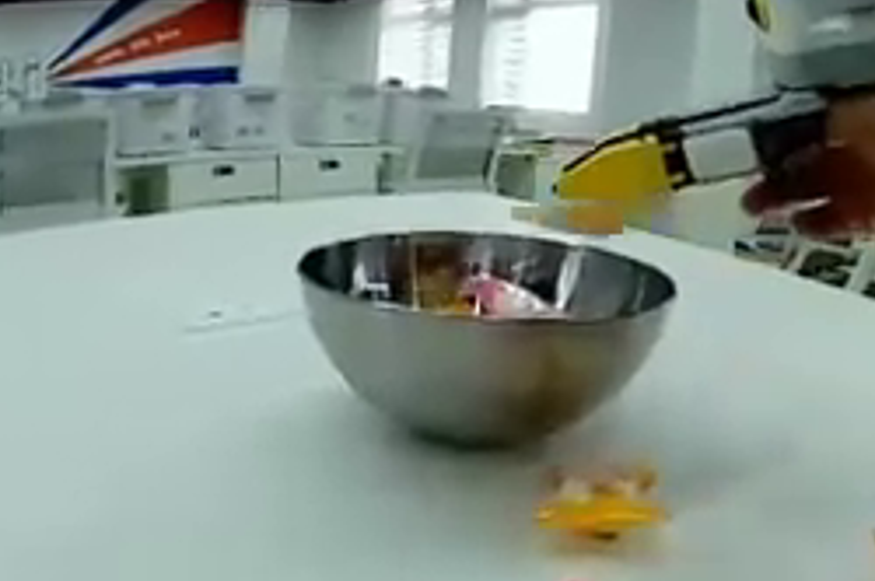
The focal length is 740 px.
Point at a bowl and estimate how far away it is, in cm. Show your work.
Location: (460, 376)
Edge pixels: (320, 339), (656, 339)
Size in pixels = 656 - 320 = 336 px
True size ≈ 15.7 cm
Depth = focal length * true size / size in pixels = 740 * 15.7 / 336 = 34.6 cm
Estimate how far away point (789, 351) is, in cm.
60.6
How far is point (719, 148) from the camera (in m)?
0.319
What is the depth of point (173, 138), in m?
2.131
